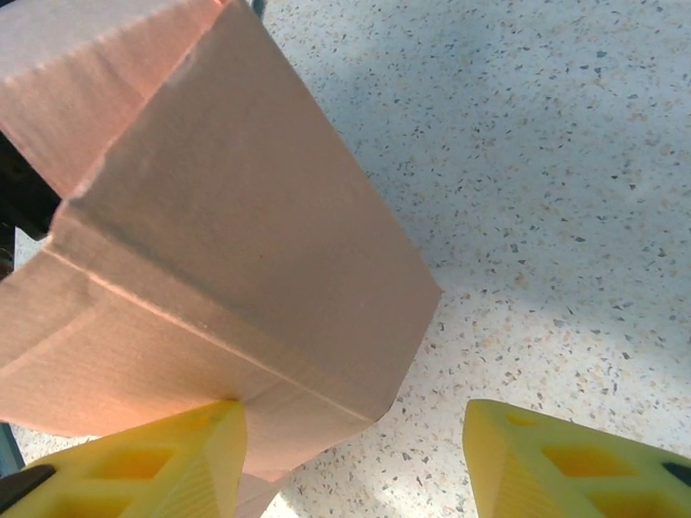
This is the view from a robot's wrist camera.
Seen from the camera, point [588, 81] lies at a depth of twenty-one centimetres.
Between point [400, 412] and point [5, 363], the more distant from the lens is point [400, 412].
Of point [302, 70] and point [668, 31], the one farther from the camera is point [302, 70].
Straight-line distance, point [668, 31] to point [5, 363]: twenty-seven centimetres.
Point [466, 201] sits twenty-two centimetres from the camera.
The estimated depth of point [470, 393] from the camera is twenty centimetres.
